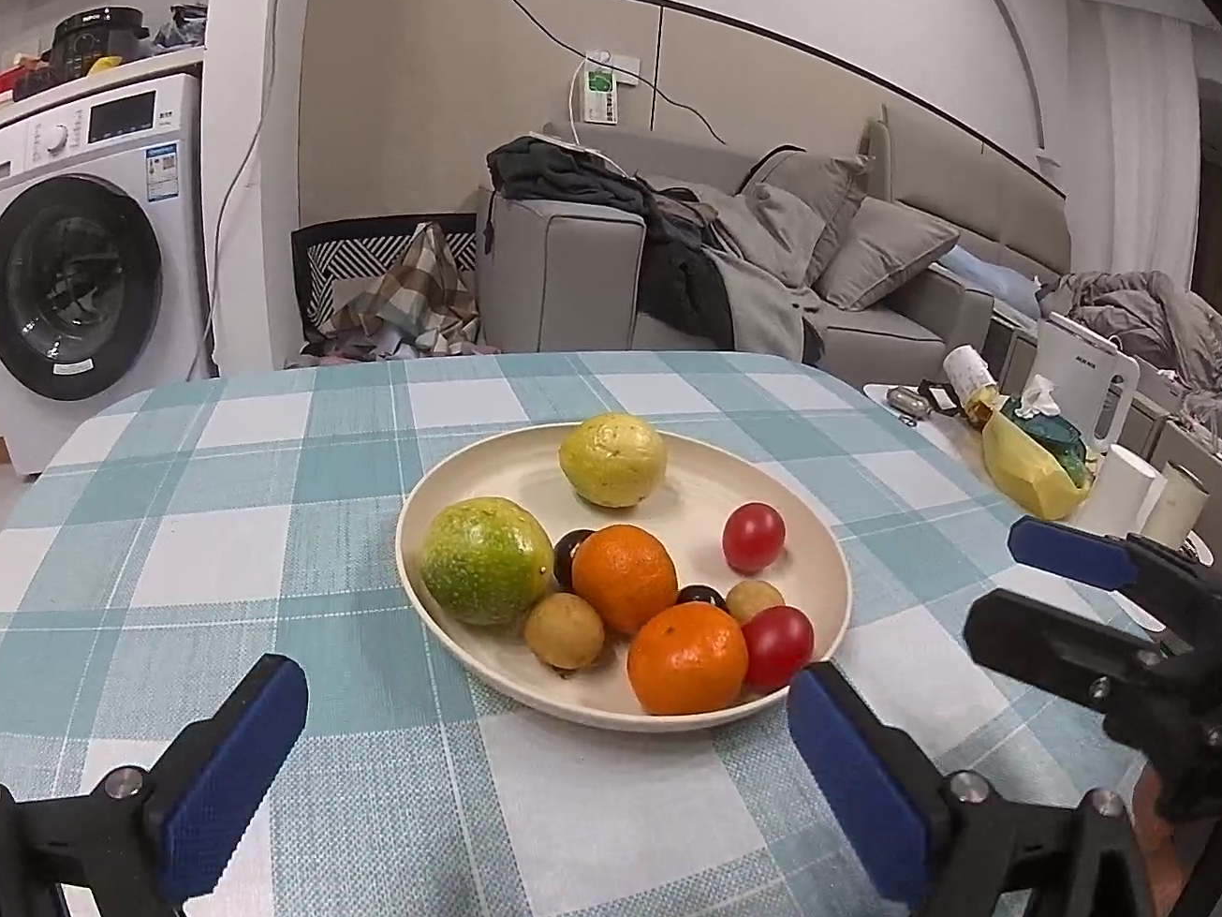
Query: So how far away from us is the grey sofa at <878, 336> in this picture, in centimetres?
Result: Estimated at 118.3cm.
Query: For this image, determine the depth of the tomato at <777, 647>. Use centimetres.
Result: Close to 18.3cm.
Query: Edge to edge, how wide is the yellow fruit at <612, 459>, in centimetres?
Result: Somewhere near 4.9cm.
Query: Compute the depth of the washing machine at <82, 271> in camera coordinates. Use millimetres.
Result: Depth: 961mm.
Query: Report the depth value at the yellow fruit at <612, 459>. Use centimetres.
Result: It's roughly 26.9cm from the lens.
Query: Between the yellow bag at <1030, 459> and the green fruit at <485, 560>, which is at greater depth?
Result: The yellow bag is further.
